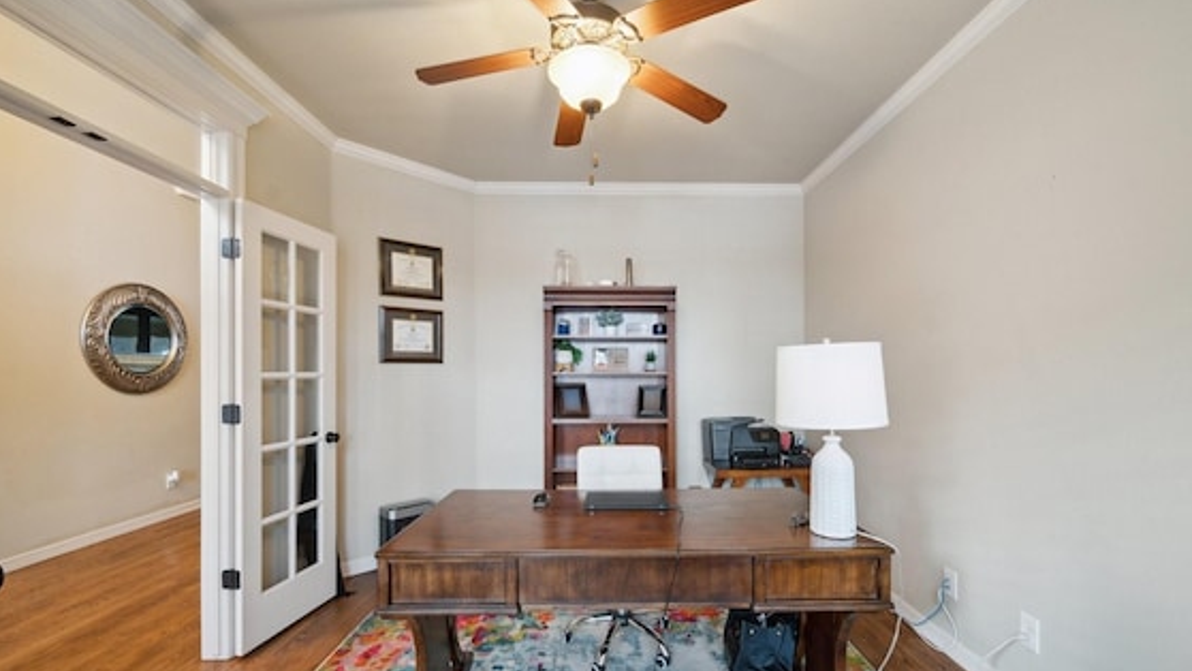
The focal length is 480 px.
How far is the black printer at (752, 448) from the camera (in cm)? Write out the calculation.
Opposite edges: (729, 445), (781, 445)
Actual span: about 32.8 cm
Apparent span = 781 - 729 = 52 px
Depth = focal length * actual span / apparent span = 480 * 32.8 / 52 = 302.8 cm
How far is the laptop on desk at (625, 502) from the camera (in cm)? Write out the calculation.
Opposite edges: (582, 501), (669, 500)
Actual span: about 31.6 cm
Apparent span = sqrt((669 - 582)^2 + (501 - 500)^2) = 87 px
Depth = focal length * actual span / apparent span = 480 * 31.6 / 87 = 174.3 cm
